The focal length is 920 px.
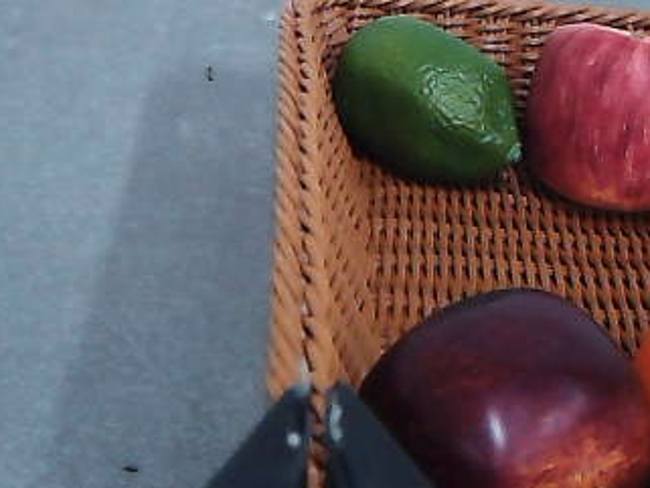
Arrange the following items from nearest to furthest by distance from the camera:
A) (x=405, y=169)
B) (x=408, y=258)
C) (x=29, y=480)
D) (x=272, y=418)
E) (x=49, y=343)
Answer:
(x=272, y=418)
(x=29, y=480)
(x=49, y=343)
(x=408, y=258)
(x=405, y=169)

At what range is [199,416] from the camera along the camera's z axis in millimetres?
280

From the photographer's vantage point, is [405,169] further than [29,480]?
Yes

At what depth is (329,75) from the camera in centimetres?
37.8

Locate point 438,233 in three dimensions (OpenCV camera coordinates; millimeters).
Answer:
(43, -4, 348)

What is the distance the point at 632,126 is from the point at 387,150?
93 millimetres

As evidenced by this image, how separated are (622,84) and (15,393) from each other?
22.9 cm

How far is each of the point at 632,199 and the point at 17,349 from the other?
224 millimetres

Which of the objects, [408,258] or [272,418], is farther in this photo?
[408,258]

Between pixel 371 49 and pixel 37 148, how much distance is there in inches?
5.86

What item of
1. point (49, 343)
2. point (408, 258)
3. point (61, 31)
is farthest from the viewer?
point (61, 31)

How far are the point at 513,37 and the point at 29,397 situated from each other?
10.00 inches

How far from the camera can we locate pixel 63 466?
0.856 feet

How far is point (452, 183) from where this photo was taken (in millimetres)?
365

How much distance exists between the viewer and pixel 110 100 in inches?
16.96

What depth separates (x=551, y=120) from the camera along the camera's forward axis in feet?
1.132

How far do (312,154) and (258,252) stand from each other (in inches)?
3.11

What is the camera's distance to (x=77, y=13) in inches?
19.95

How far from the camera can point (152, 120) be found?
0.420 m

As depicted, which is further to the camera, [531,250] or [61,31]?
[61,31]

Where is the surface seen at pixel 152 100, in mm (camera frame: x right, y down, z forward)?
(-82, -69, 435)

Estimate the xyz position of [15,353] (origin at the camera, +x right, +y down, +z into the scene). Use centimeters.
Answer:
(-9.8, 3.4, 29.4)

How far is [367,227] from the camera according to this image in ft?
1.131
